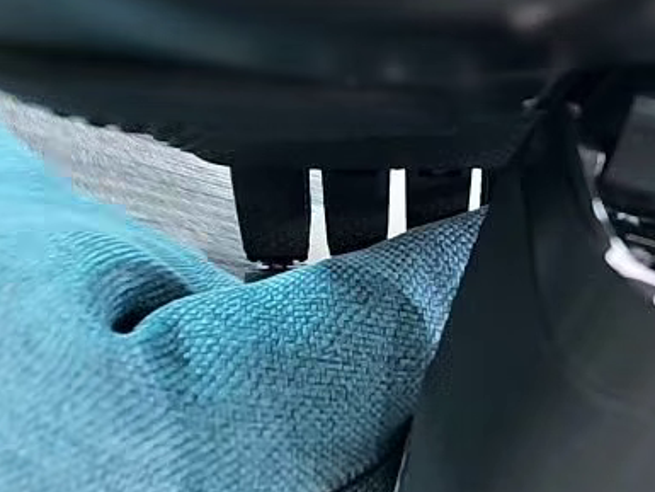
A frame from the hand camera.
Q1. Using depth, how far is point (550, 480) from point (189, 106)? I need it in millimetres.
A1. 78 mm.

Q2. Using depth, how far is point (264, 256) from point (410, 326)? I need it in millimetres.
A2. 52 mm.

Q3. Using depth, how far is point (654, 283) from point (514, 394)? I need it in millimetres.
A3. 29 mm.

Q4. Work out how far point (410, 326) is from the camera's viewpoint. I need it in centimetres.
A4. 8 cm.

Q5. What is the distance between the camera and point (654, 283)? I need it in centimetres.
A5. 6 cm.

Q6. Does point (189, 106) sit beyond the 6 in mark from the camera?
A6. No.

